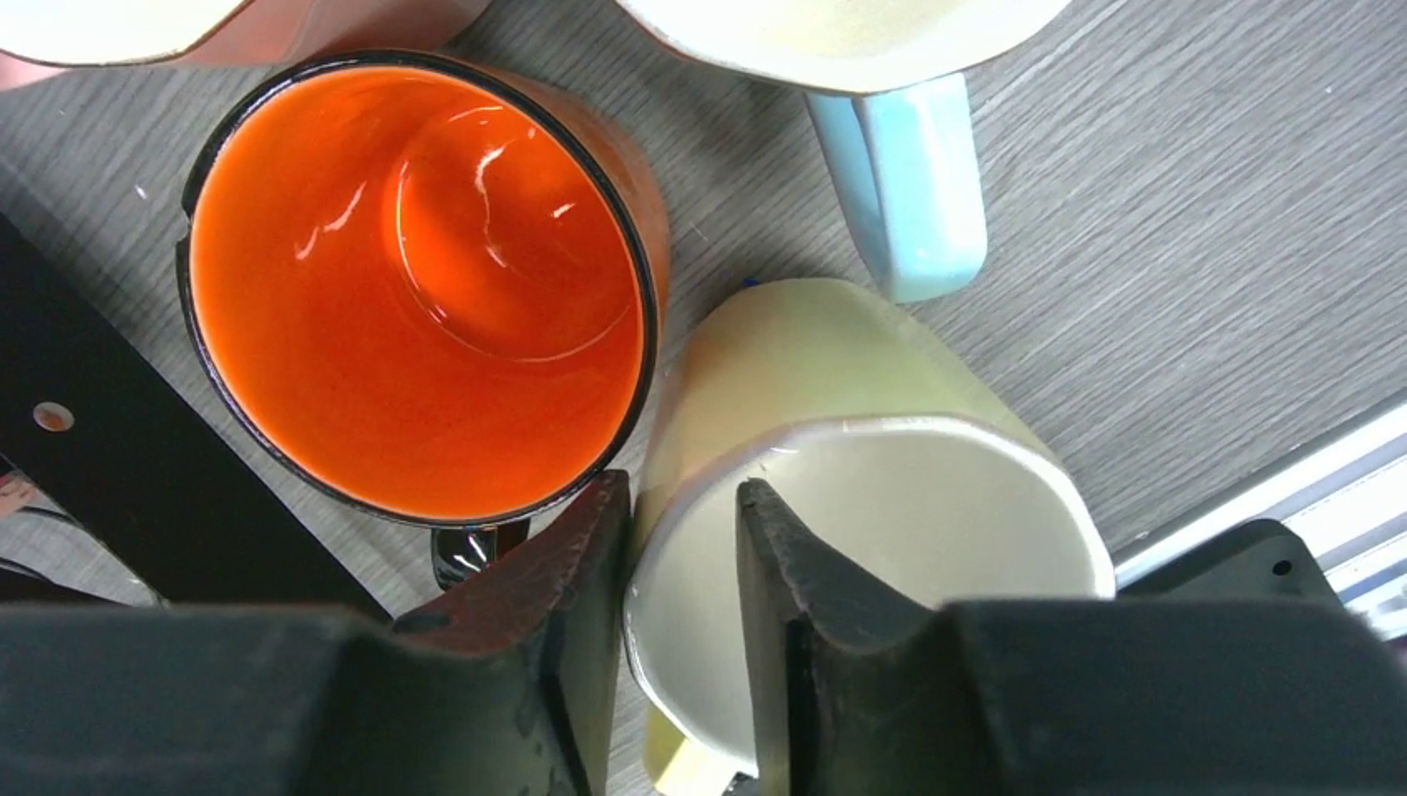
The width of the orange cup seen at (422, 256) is 3.4 inches.
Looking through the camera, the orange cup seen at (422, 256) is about 7.8 inches away.
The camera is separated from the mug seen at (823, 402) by 4.4 inches.
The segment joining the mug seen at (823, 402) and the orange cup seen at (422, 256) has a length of 5.3 inches.
